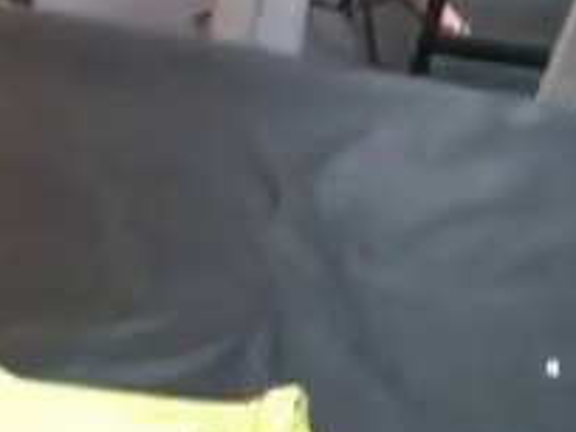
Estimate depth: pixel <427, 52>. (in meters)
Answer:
2.25
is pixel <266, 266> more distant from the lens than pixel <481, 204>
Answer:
No.
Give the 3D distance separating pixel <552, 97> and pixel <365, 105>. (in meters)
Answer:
1.02
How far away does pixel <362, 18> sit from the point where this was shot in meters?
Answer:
2.41
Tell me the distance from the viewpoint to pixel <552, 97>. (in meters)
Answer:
1.47
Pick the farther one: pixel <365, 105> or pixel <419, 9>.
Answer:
pixel <419, 9>
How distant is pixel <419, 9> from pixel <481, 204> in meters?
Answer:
2.05
